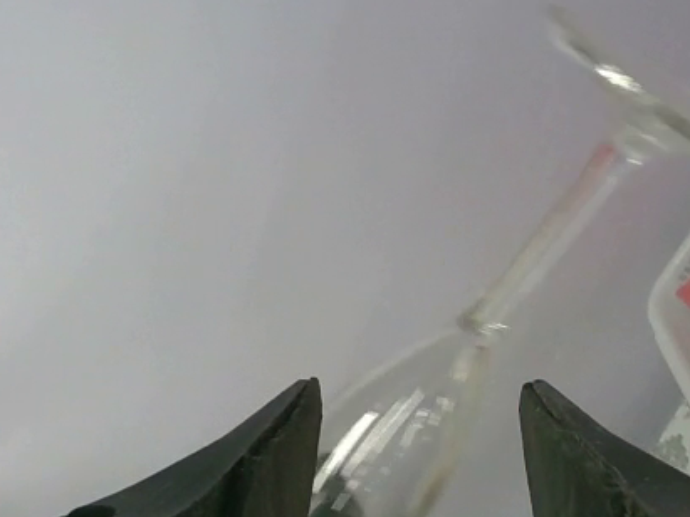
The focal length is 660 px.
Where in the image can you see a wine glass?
(393, 452)

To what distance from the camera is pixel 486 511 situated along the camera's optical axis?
85.5 cm

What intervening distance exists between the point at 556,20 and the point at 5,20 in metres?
0.538

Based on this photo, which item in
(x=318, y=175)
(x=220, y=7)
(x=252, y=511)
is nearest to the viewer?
(x=252, y=511)

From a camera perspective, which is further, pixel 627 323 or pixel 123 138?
pixel 627 323

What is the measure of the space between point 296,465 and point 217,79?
24.71 inches

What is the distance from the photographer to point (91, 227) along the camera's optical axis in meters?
0.741

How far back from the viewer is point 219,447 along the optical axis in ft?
0.330

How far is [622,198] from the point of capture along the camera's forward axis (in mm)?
726

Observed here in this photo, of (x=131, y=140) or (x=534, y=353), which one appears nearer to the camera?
(x=131, y=140)

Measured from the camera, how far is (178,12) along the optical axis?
67.4 centimetres

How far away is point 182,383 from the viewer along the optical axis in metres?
0.799

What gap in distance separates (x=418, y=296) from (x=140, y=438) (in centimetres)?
38.4

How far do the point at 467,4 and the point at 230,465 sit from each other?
658 mm

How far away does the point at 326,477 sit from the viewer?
214mm

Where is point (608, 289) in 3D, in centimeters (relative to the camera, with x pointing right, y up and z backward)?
(31.6, -3.7, -75.7)

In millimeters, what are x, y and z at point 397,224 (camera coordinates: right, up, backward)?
(59, 38, -737)

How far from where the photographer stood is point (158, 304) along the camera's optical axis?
76.8 centimetres
